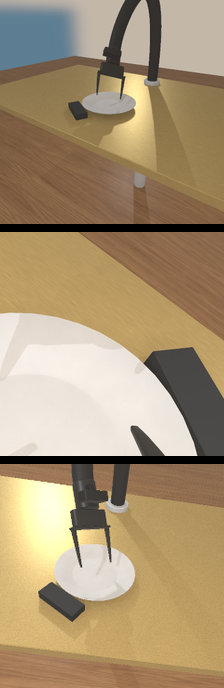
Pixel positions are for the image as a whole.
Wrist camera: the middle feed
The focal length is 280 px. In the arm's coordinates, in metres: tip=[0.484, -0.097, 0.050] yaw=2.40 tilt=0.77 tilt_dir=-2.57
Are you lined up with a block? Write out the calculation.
Block: at (204, 416)
Where the gripper would land if lowered vertically: (37, 447)
Error right in the picture: about 0.122 m
Error up in the picture: about 0.031 m
Picture right, in the arm's axes = (cos(yaw), sin(yaw)) = (cos(2.40), sin(2.40)) = (-0.737, 0.675)
Picture up, in the arm's axes = (-sin(yaw), cos(yaw)) = (-0.675, -0.737)
Move = error right * picture right + error up * picture up = 0.122 * (-0.737, 0.675) + 0.031 * (-0.675, -0.737) = (-0.111, 0.060) m
New position = tip + move = (0.484, -0.097) + (-0.111, 0.060) = (0.373, -0.037) m
Length of the move = sqrt((-0.111)^2 + 0.060^2) = 0.126 m
Lined up (within 0.02 m)? 0.126 >= 0.02, so no
